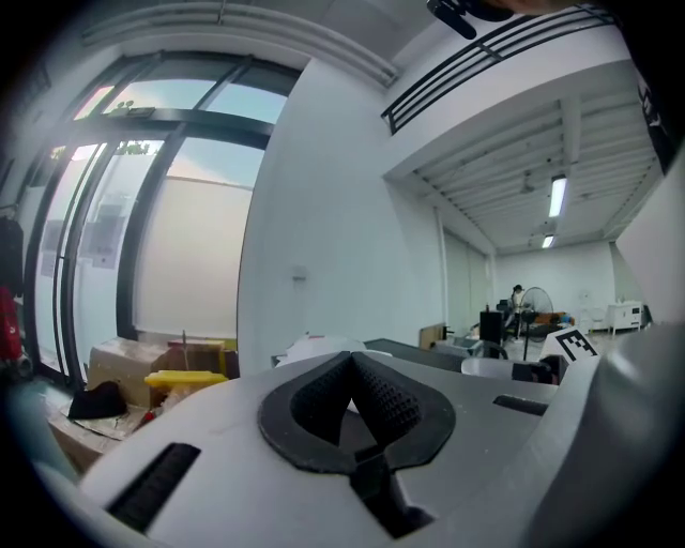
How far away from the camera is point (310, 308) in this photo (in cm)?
107.6

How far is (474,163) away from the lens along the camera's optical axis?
56.89 inches

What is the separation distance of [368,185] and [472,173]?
1.537m

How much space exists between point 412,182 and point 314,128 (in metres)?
1.282

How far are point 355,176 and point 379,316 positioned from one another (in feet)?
4.317

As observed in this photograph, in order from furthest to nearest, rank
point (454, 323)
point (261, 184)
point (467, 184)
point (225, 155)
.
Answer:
point (454, 323) > point (467, 184) > point (225, 155) > point (261, 184)

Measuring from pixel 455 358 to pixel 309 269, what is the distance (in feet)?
3.145

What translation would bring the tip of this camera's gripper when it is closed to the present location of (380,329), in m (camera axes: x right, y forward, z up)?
(0.299, 1.261, -0.443)

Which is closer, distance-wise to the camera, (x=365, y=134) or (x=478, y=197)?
(x=365, y=134)

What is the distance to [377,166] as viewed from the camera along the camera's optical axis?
1.575 m

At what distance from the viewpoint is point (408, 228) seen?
172.6 centimetres

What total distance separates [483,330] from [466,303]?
83.2 centimetres

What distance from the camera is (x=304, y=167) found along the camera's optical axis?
1134 millimetres

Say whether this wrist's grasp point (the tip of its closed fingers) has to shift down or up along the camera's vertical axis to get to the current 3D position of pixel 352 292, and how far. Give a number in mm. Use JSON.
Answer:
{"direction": "down", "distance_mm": 101}

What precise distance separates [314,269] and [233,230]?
74.2cm

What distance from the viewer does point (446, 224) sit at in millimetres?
2479

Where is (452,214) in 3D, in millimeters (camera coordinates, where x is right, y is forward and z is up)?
(1789, 2355, 986)

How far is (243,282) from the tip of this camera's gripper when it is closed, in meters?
0.975

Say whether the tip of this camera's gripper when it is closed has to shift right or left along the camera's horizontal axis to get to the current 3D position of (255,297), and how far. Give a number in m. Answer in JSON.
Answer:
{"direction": "left", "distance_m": 0.553}

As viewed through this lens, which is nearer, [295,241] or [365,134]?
[295,241]

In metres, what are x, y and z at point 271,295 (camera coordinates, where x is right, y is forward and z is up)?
(-0.463, 0.951, -0.143)

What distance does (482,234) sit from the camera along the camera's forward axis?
3.212 meters

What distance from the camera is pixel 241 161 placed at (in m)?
1.173

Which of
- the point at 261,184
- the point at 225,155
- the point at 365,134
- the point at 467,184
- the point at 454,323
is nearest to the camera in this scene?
the point at 261,184

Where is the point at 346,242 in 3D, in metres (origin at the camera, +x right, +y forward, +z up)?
(0.004, 1.270, 0.244)

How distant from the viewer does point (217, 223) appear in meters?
1.059

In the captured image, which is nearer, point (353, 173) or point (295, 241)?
point (295, 241)
